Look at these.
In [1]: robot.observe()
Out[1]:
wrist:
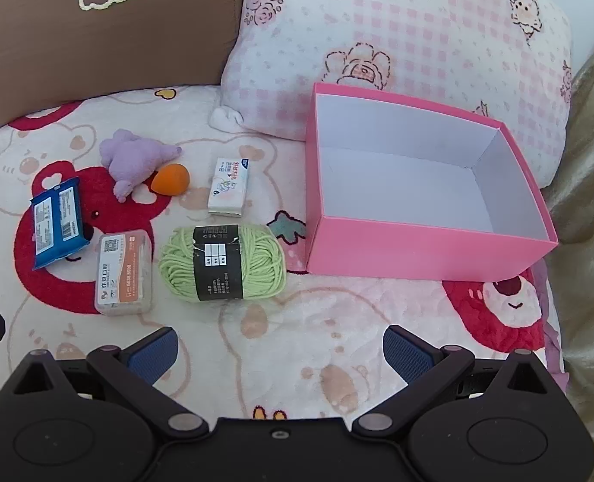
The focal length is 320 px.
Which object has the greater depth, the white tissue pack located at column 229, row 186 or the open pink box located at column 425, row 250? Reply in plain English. Out of the white tissue pack located at column 229, row 186 and the open pink box located at column 425, row 250, the one further from the camera is the white tissue pack.
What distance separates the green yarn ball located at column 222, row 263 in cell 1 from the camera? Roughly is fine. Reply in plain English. The image puts the green yarn ball located at column 222, row 263 in cell 1 at a depth of 278 mm.
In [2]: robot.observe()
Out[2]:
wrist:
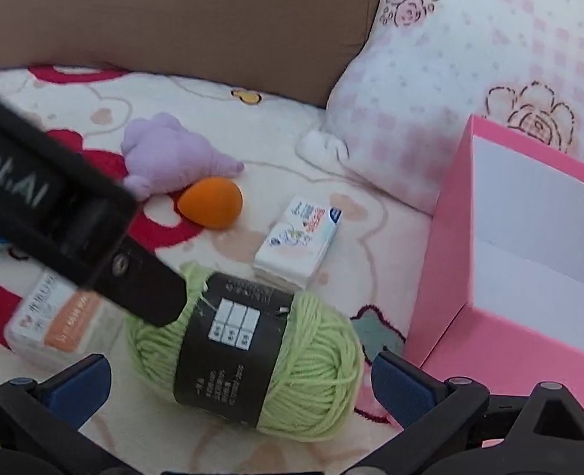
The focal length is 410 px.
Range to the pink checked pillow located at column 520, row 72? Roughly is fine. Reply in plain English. The camera is separated from the pink checked pillow located at column 520, row 72 by 328 mm.
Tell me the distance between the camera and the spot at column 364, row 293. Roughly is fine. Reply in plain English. The depth of the spot at column 364, row 293 is 295 mm.
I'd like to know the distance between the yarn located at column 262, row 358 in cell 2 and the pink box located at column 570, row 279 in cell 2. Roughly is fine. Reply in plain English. The distance of the yarn located at column 262, row 358 in cell 2 from the pink box located at column 570, row 279 in cell 2 is about 323 mm.
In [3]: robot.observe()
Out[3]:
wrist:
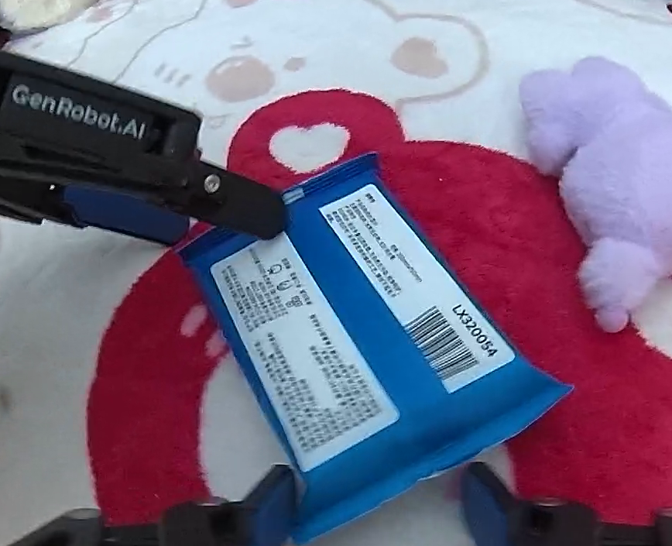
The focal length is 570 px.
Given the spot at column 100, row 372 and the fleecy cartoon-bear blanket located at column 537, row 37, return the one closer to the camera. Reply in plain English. From the camera's viewpoint, the closer of the spot at column 100, row 372 and the fleecy cartoon-bear blanket located at column 537, row 37 is the spot at column 100, row 372.
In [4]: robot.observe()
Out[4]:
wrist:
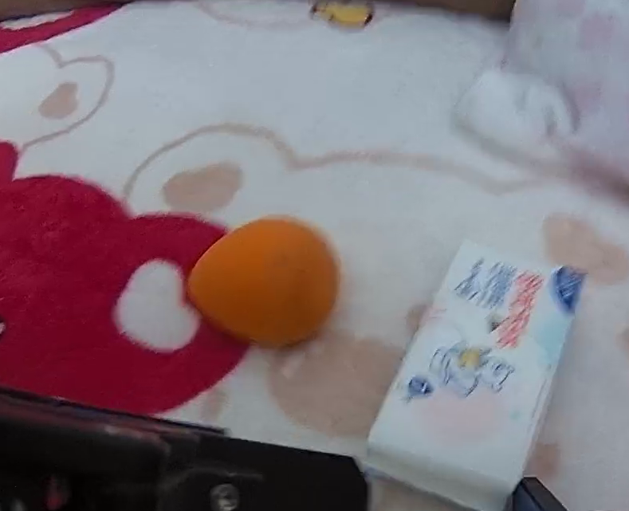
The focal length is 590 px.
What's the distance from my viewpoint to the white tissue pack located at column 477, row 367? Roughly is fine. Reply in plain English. Seen from the camera, the white tissue pack located at column 477, row 367 lies at a depth of 157 mm.
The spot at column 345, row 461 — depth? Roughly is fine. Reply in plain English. In this image, the depth of the spot at column 345, row 461 is roughly 112 mm.
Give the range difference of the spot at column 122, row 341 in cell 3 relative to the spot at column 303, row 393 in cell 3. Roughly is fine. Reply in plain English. The distance from the camera to the spot at column 122, row 341 in cell 3 exceeds that to the spot at column 303, row 393 in cell 3 by 49 mm.
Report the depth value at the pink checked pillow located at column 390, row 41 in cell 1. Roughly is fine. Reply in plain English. In camera coordinates, the pink checked pillow located at column 390, row 41 in cell 1 has a depth of 382 mm.
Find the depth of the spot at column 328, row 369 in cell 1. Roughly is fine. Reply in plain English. As far as I can tell, the spot at column 328, row 369 in cell 1 is 299 mm from the camera.
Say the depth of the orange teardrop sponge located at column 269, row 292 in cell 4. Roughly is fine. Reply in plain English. Measured from the camera, the orange teardrop sponge located at column 269, row 292 in cell 4 is 176 mm away.
